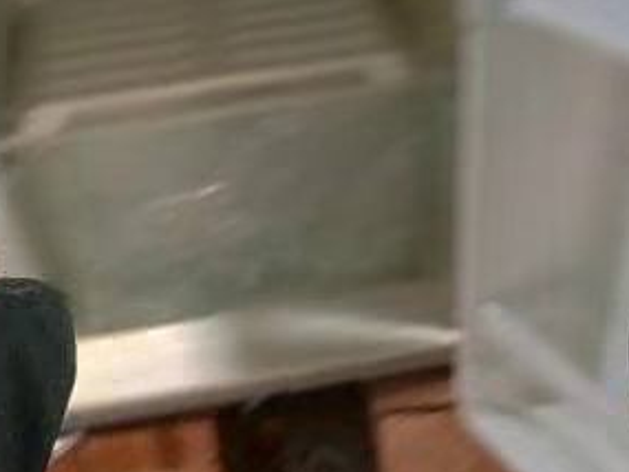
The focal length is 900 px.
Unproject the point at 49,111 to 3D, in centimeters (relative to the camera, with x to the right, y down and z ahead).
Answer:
(-21.4, -9.9, 71.6)

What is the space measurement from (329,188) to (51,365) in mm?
724

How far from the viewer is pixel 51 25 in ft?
2.735

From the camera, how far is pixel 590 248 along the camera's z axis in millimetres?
598

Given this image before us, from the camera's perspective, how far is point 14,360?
0.267 feet

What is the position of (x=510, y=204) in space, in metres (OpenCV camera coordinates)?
(0.123, -0.019, 0.568)

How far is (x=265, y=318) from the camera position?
0.853 metres

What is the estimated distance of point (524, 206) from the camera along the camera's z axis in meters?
0.573

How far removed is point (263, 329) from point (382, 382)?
123 millimetres

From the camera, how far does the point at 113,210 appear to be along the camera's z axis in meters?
0.786

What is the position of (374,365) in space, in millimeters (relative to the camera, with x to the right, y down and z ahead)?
(53, 120, 817)

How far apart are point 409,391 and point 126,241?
297 mm

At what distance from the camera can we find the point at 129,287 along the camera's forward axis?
0.833 m

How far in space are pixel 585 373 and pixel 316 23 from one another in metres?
0.382

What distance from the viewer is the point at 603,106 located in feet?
1.753

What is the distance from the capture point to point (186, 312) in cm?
85.4

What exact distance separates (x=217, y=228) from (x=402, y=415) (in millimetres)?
244
